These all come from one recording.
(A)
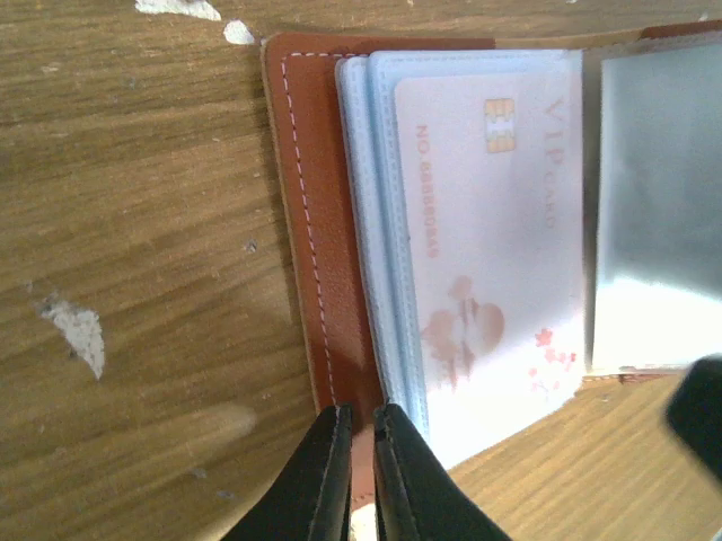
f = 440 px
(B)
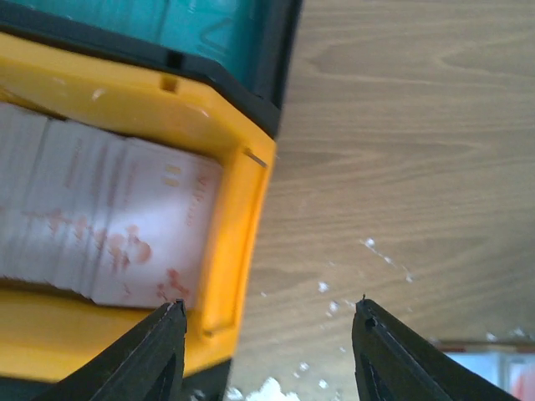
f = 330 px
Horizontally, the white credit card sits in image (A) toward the right.
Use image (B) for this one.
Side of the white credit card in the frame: left.
